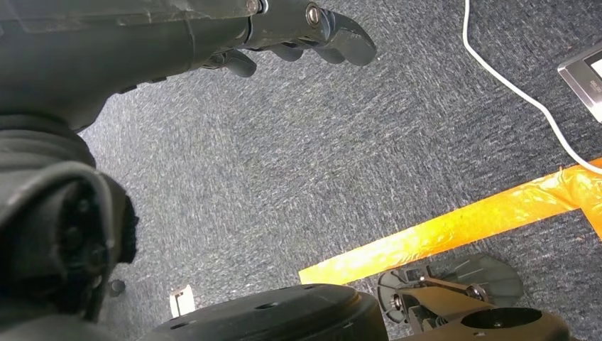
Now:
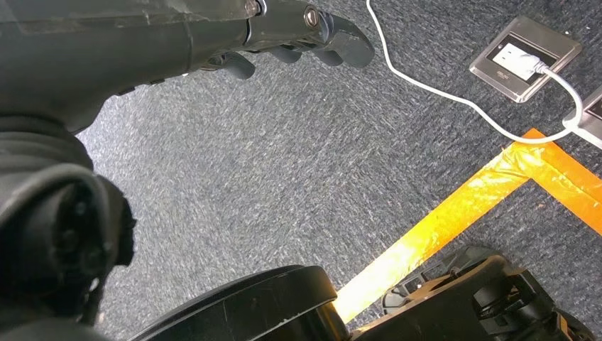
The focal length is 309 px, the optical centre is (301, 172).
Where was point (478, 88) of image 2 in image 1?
[559, 94]
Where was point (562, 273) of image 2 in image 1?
[573, 310]
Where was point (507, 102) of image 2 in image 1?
[588, 119]
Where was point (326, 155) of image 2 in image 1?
[364, 119]
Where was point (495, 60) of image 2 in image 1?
[593, 66]
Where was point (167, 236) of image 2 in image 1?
[182, 154]
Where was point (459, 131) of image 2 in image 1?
[518, 136]
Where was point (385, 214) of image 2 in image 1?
[408, 198]
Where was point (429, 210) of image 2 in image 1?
[455, 207]
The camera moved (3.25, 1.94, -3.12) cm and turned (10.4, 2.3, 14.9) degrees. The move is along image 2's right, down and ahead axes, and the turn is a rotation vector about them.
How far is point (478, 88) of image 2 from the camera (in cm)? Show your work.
Match in image 1: (559, 94)
Lens distortion: small
Without the rotation = (559, 94) rotated by (-10.4, -2.3, -14.9) degrees = (509, 96)
Shift in x = 509 − 478 = 31 px
Pixels from centre = 509 − 301 = 208 px
Depth = (focal length × move right − pixels from centre × move ahead) ÷ shift = (309 × 3.25 − 208 × (-3.12)) ÷ 31 = (1004.25 − (-648.96)) ÷ 31 = 1653.21 ÷ 31 = 53.3 cm
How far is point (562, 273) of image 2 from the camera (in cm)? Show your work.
Match in image 1: (573, 310)
Lens distortion: small
Without the rotation = (573, 310) rotated by (-10.4, -2.3, -14.9) degrees = (606, 296)
Shift in x = 606 − 562 = 44 px
Pixels from centre = 606 − 301 = 305 px
Depth = (focal length × move right − pixels from centre × move ahead) ÷ shift = (309 × 3.25 − 305 × (-3.12)) ÷ 44 = (1004.25 − (-951.6)) ÷ 44 = 1955.85 ÷ 44 = 44.5 cm
